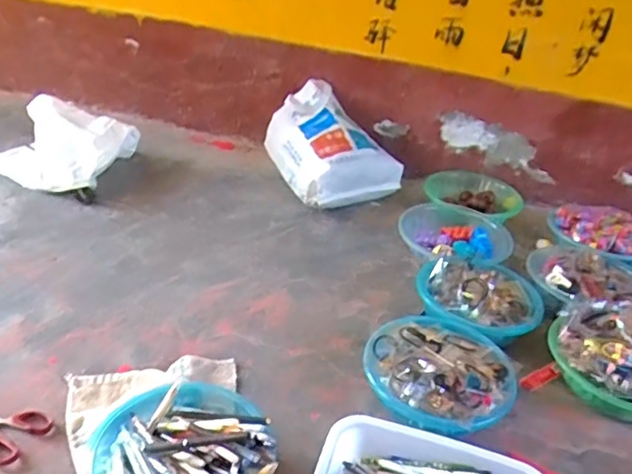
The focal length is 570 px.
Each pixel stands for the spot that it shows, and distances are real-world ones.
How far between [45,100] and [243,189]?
1.905 ft

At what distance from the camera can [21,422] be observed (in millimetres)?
804

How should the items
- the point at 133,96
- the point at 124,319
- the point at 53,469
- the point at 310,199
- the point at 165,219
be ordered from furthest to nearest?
the point at 133,96 → the point at 310,199 → the point at 165,219 → the point at 124,319 → the point at 53,469

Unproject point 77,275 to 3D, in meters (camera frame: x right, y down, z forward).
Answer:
(-0.472, 0.077, 1.133)

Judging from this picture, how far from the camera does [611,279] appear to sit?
1.149 m

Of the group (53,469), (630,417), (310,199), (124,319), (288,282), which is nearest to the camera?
(53,469)

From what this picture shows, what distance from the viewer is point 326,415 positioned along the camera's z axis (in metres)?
0.870

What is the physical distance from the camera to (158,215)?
132.3 cm

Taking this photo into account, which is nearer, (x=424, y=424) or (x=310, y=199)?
(x=424, y=424)

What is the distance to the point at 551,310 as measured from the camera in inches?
43.52

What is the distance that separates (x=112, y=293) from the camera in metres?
1.096

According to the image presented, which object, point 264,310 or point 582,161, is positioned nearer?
point 264,310

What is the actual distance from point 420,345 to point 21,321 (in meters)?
0.684

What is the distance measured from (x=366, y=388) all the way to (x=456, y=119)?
0.936m

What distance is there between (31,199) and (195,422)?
0.859 meters

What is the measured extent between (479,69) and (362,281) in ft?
2.781

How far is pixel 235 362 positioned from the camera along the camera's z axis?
0.948 m

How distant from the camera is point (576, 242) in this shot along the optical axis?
1.286m

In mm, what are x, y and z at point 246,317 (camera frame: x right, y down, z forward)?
(-125, 147, 1036)

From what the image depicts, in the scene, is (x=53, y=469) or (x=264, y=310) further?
(x=264, y=310)

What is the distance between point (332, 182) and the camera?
141.2 centimetres

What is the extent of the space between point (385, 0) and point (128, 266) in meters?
1.030

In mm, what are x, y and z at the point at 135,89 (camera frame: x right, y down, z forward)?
(-574, -467, 1814)
